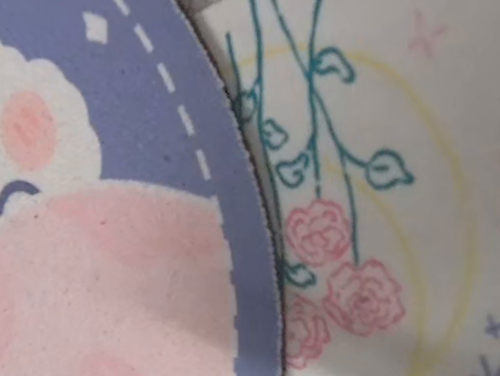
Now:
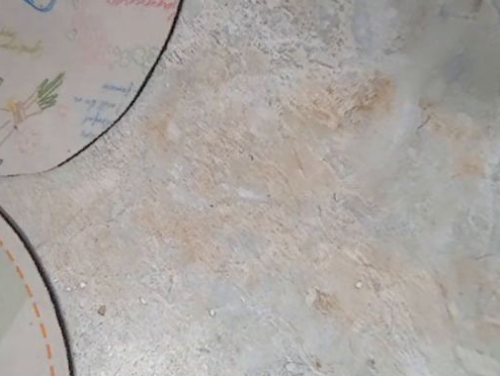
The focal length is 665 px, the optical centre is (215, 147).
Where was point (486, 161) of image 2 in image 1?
out of view
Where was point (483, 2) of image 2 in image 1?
out of view
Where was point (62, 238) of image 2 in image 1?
out of view
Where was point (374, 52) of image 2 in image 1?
out of view
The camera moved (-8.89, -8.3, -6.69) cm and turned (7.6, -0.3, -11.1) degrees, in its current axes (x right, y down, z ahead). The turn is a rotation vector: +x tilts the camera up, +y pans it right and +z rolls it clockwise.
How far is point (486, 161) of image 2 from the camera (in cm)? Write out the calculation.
Same point in image 1: out of view, so can't triangulate
Depth ≈ 19.5 cm
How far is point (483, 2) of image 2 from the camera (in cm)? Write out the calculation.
Same point in image 1: out of view, so can't triangulate
Depth ≈ 19.6 cm
